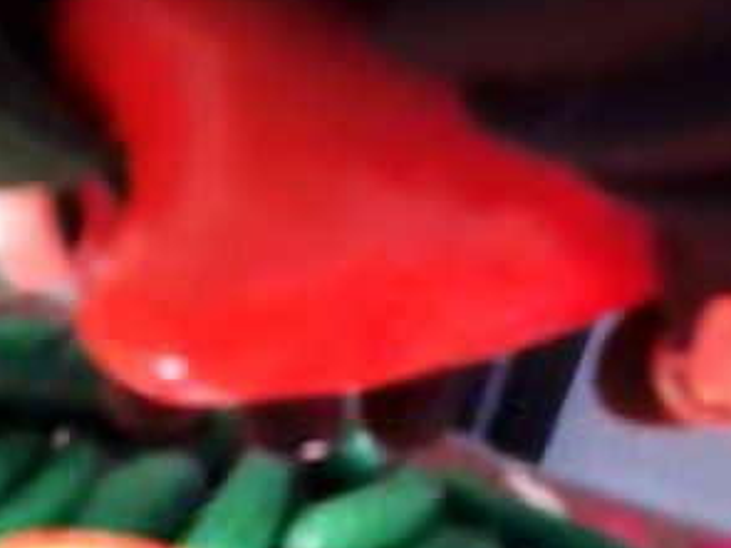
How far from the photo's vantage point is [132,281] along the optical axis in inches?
3.67

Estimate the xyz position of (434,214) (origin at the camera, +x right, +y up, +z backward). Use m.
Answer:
(0.007, 0.006, -0.089)

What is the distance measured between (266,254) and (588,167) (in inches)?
1.41

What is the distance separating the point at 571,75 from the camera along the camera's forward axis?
6.8 cm

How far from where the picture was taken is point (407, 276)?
92 millimetres

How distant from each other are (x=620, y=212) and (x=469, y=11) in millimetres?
33

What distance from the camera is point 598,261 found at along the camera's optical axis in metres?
0.096

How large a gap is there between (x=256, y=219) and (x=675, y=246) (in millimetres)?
44

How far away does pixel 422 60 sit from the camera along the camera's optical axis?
0.074 metres

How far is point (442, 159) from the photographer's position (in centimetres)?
8.6

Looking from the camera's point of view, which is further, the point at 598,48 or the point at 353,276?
the point at 353,276

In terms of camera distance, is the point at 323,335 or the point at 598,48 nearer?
the point at 598,48

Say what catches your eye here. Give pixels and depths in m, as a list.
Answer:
- carrot [303,207]: 0.086 m

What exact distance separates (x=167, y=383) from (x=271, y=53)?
1.80 inches

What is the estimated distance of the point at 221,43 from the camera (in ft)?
0.262

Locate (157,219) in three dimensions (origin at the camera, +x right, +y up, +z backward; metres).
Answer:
(-0.025, 0.006, -0.088)

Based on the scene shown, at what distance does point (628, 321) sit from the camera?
0.118m
